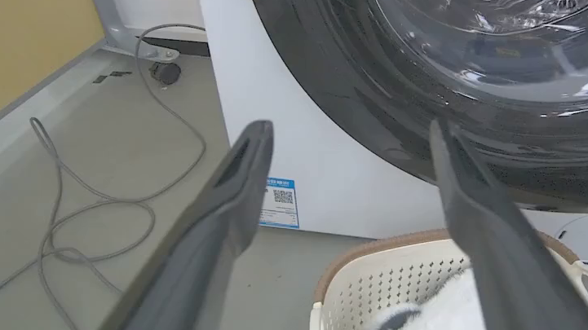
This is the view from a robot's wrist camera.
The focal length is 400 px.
Input: What's the depth to the spot at (x=493, y=123)? Answer in centimeters.
Output: 38.1
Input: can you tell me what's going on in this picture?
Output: a two-fingered gripper is hovering near a white front-loading machine with a dark round door, with a basket holding something white below and a grey cable on the floor.
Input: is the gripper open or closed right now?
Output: it's open
Input: Camera distance of the spot at (x=537, y=99)? Answer in centimeters.
Output: 37.2
Input: What is the distance between the camera and the spot at (x=81, y=270)? Answer in centimeters.
Output: 66.6
Input: Can you estimate how far the door at (x=330, y=70) is from the spot at (x=438, y=319)? Answer in centimeters.
Output: 28.8
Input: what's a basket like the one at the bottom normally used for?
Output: holding or carrying laundry
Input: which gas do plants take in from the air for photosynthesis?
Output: carbon dioxide
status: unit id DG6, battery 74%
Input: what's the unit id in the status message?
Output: the unit id is DG6.
